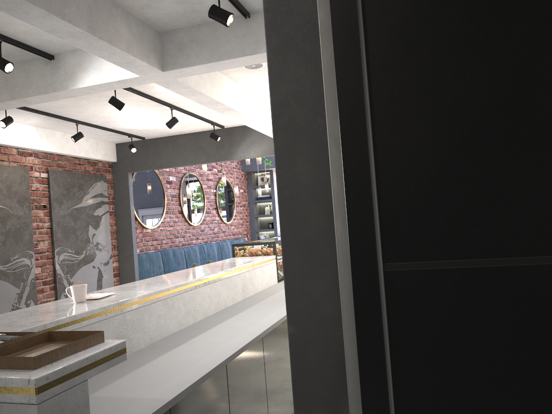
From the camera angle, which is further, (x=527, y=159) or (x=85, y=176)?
(x=85, y=176)

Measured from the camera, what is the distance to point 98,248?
292 inches

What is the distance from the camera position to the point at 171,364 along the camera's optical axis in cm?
238

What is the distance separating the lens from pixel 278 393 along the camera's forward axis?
341 centimetres

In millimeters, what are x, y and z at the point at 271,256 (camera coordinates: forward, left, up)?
(5141, 52, -525)

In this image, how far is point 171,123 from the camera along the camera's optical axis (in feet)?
18.8

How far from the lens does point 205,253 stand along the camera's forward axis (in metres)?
10.6

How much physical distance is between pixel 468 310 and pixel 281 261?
4537 mm

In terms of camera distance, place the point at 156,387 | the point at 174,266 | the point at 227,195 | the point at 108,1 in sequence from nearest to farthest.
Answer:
the point at 156,387, the point at 108,1, the point at 174,266, the point at 227,195

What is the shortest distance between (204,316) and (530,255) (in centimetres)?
290

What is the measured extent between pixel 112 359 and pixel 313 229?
0.92 metres

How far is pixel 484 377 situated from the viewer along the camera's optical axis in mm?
926

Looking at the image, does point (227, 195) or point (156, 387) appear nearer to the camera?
point (156, 387)

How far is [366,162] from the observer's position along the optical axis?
98 centimetres

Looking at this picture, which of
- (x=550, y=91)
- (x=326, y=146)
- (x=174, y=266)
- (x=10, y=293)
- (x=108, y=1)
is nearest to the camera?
(x=550, y=91)

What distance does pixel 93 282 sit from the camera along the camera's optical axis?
7256 mm

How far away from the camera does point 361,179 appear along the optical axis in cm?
98

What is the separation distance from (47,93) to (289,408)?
10.4ft

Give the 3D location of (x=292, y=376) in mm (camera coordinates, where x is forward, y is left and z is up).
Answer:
(1057, -37, -371)

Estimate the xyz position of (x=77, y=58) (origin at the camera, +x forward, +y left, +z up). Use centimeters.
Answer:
(389, 159, 119)

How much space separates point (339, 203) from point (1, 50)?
12.4 ft

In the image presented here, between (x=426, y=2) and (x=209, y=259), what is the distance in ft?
33.2

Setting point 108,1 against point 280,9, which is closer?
point 280,9
